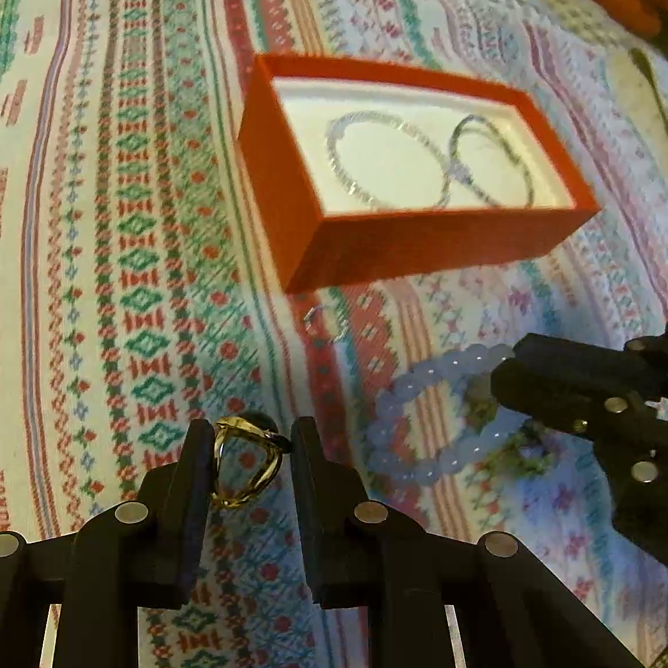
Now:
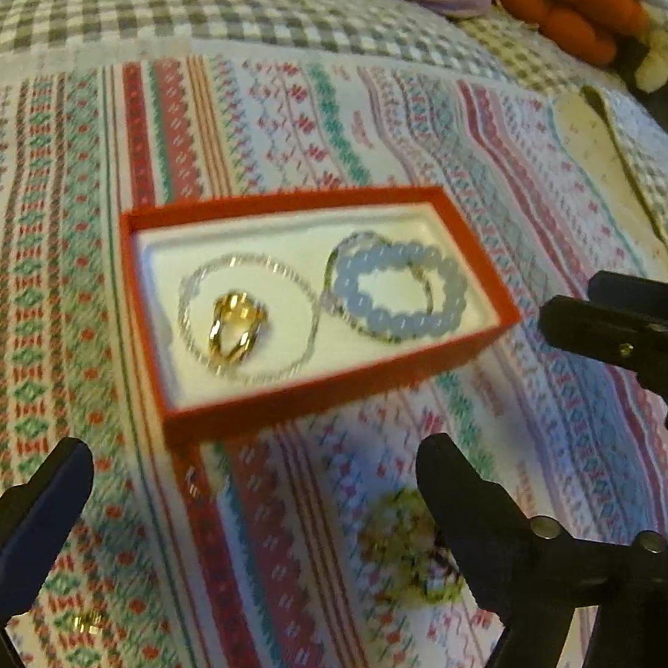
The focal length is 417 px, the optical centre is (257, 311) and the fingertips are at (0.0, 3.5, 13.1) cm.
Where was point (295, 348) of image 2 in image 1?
[432, 196]
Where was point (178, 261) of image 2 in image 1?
[305, 109]
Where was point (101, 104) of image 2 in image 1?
out of view
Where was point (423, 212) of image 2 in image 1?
[509, 112]
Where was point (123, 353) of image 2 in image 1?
[235, 197]
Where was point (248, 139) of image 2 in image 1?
[344, 32]
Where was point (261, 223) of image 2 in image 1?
[382, 91]
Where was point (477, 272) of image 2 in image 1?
[557, 167]
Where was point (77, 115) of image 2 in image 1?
out of view
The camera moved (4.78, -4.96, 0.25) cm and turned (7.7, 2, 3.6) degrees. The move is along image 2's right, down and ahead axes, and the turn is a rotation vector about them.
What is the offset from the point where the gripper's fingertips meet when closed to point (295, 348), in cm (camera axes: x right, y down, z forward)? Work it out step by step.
In image 1: (432, 196)
Lens distortion: too large to triangulate
Estimated depth ≈ 17.9 cm
Right of the camera = (x − centre x) × depth ÷ focal length = (295 − 257) × 17.9 ÷ 417 = 1.6 cm
Down from the camera = (y − centre y) × depth ÷ focal length = (348 − 311) × 17.9 ÷ 417 = 1.6 cm
From the fingertips = (right, down, depth) − fingertips = (1.6, 1.6, 17.9) − (0.0, 3.5, 13.1) = (1.6, -1.9, 4.8) cm
Between the fingers? no
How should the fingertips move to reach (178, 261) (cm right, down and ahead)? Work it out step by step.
In image 1: (305, 109)
Lens distortion: large, but it mostly cancels out here
Without the rotation = (305, 109) rotated by (-7.7, -2, -3.6) degrees = (278, 173)
Parallax in x = 278 − 178 = 100 px
Pixels from centre = 278 − 257 = 21 px
Depth = (focal length × move right − pixels from centre × move ahead) ÷ parallax = (417 × 4.78 − 21 × 0.25) ÷ 100 = (1993.26 − 5.25) ÷ 100 = 1988.01 ÷ 100 = 19.9 cm
Right of the camera = (x − centre x) × depth ÷ focal length = (178 − 257) × 19.9 ÷ 417 = -3.8 cm
Down from the camera = (y − centre y) × depth ÷ focal length = (261 − 311) × 19.9 ÷ 417 = -2.4 cm
From the fingertips = (right, down, depth) − fingertips = (-3.8, -2.4, 19.9) − (0.0, 3.5, 13.1) = (-3.8, -5.9, 6.8) cm
Between the fingers? no
